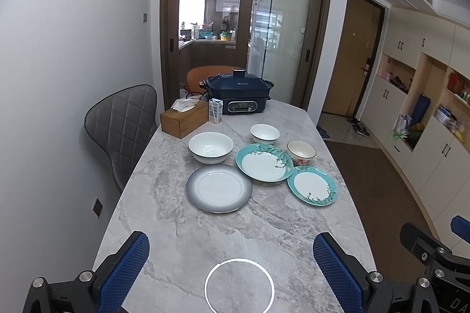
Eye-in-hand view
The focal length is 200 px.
In a horizontally flipped print of this photo, which half, right or left, should you tell a friend to check for the smaller teal floral plate at column 307, row 182?
left

Suppose two grippers wait at opposite side edges of the image. Which one, right or left, has the shorter reach to the smaller teal floral plate at column 307, row 182?
right

